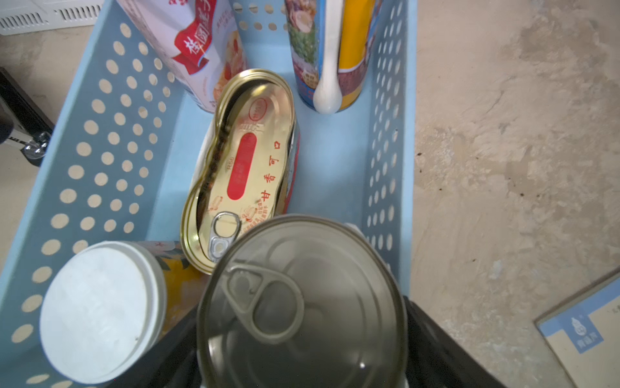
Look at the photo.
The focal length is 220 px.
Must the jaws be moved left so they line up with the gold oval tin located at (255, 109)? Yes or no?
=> Yes
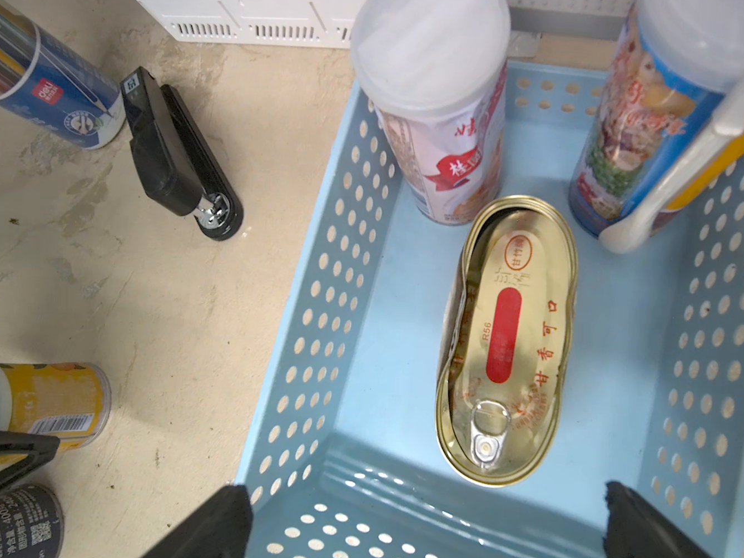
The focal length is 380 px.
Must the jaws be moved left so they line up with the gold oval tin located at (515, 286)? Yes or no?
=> No
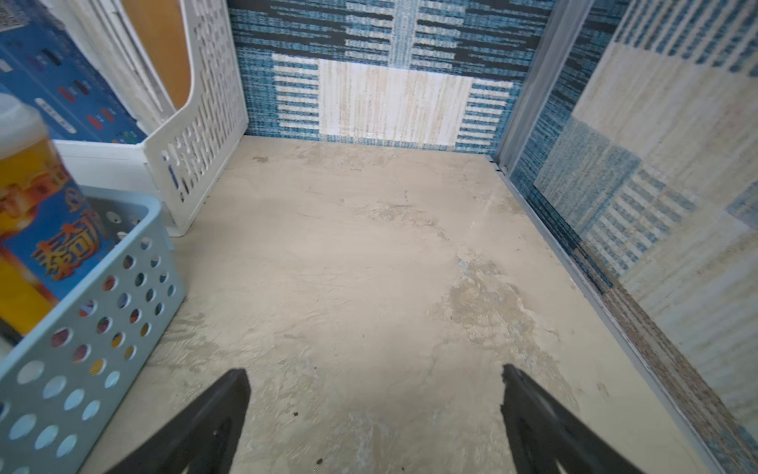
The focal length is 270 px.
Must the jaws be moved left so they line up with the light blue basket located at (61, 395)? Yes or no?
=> Yes
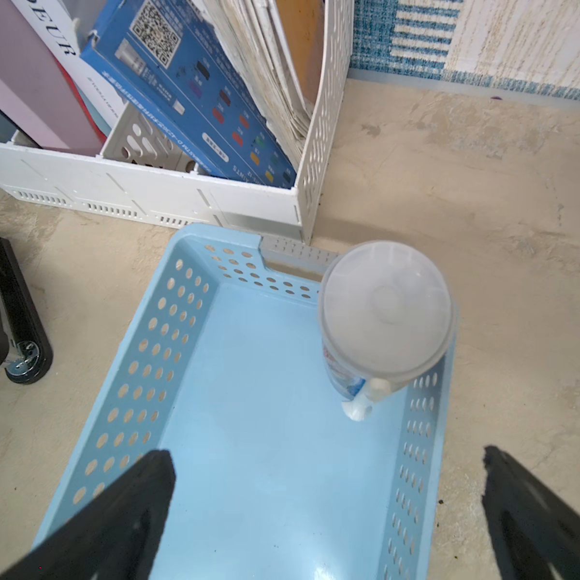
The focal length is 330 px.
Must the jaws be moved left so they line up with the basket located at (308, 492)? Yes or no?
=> Yes
